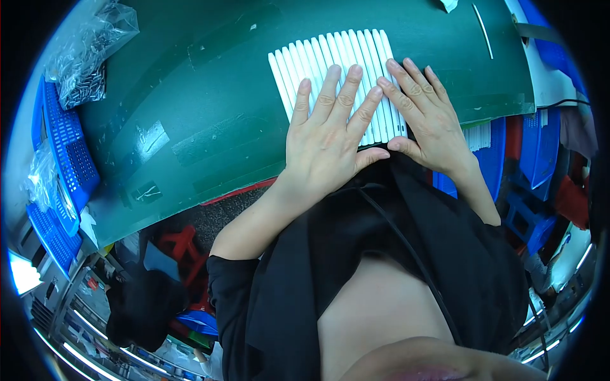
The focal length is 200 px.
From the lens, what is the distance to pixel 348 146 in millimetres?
222

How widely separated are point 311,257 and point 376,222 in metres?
0.083

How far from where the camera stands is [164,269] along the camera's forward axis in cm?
102.6

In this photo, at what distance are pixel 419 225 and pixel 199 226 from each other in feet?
5.048

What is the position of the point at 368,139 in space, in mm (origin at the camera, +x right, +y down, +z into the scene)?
(83, -79, 243)

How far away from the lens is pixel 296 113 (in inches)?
8.39

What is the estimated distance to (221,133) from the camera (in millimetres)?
249

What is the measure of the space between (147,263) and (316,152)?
157.9 centimetres

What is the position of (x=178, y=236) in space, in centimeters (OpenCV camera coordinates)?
(-108.3, 31.3, 139.7)

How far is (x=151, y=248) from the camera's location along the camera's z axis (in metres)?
1.076

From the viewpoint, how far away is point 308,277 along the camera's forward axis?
18.3cm

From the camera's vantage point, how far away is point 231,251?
28.3 cm

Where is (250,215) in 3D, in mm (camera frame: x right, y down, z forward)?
(-76, 21, 264)

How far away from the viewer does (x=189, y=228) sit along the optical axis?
1.484 meters

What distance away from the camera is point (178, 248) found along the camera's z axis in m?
1.291

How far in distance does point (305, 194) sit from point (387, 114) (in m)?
0.151

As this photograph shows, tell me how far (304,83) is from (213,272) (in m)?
0.305

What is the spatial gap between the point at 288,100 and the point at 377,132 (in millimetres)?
122
